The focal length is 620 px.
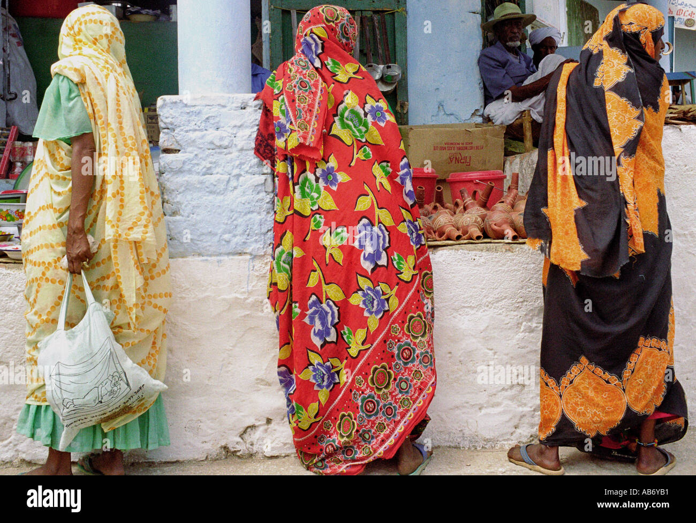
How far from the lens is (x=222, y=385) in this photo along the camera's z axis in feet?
10.0

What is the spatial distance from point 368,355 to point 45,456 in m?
1.63

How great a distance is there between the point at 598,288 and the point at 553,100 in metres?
0.86

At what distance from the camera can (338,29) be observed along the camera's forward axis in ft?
9.39

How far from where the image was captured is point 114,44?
2732 mm

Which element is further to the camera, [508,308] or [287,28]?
[287,28]

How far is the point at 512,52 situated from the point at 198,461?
442cm

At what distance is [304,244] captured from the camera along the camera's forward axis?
111 inches

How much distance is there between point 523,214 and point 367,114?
2.82 ft

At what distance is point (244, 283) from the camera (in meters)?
3.06

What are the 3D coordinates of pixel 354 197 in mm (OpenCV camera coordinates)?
(30, -289, 2793)

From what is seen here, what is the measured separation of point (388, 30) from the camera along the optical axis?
523 cm

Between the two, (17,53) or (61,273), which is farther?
(17,53)

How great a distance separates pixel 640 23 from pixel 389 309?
1.62m

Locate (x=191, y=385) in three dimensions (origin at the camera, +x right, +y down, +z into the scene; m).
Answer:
(-0.77, 0.61, 3.04)

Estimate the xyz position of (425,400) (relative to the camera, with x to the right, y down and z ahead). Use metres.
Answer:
(0.35, 0.64, 2.84)

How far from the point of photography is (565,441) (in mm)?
2783

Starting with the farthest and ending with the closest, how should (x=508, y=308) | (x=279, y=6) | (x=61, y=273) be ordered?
(x=279, y=6) → (x=508, y=308) → (x=61, y=273)

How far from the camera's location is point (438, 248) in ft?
10.2

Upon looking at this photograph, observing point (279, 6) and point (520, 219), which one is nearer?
point (520, 219)

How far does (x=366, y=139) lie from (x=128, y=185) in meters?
1.07

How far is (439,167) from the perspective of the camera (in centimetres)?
423

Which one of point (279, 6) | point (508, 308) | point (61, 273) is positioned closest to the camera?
point (61, 273)
